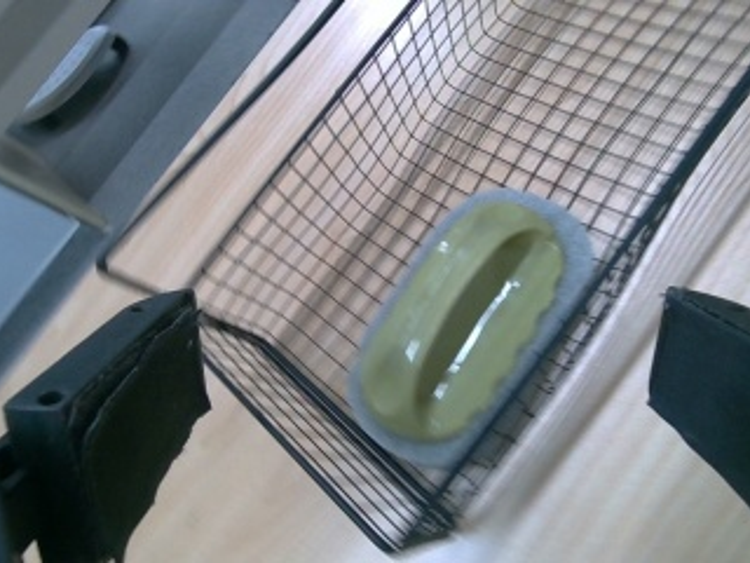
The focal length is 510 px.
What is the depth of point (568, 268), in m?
0.223
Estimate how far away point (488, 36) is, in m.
0.313
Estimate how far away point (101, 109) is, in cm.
155.9
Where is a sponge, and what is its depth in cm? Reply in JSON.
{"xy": [474, 310], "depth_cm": 21.2}
